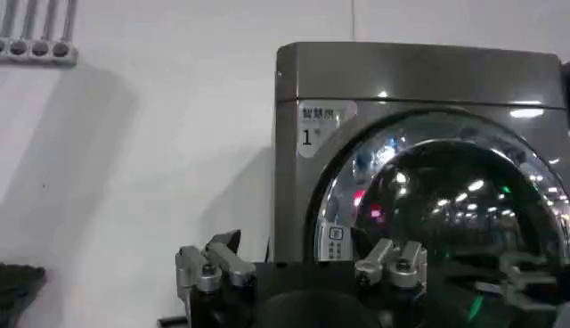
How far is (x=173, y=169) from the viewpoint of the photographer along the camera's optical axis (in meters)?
1.38

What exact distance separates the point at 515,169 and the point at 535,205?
0.09m

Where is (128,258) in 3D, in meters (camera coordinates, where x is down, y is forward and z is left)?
(0.398, 1.279, 0.688)

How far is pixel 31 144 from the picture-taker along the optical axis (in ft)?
4.44

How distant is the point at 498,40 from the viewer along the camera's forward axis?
168.4 centimetres

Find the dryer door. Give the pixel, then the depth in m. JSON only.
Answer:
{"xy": [445, 205], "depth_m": 0.639}

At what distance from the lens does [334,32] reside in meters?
1.62

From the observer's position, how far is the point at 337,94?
2.057ft

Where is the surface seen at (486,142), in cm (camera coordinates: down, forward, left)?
(-5.3, 60.0, -41.3)

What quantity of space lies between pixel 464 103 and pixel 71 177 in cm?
154.9

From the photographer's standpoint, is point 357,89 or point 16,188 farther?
point 16,188

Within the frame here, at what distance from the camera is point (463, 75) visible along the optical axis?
65.8 centimetres

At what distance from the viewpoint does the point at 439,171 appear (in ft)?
2.09

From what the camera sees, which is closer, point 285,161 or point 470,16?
point 285,161

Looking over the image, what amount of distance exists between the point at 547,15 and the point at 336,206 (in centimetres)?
212.5

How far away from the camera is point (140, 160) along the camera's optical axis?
1.38 metres

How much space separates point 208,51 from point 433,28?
1278mm
